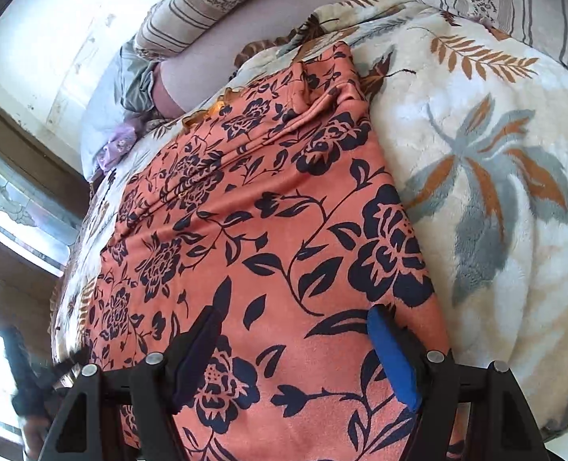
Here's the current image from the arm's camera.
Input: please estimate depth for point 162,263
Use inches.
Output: about 9.1 in
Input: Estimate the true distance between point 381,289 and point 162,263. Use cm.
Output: about 21.1 cm
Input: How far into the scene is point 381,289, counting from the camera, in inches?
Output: about 4.4 in
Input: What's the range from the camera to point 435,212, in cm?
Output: about 11.9 cm
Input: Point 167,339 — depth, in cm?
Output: about 17.1 cm
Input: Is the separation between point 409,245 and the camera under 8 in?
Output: yes
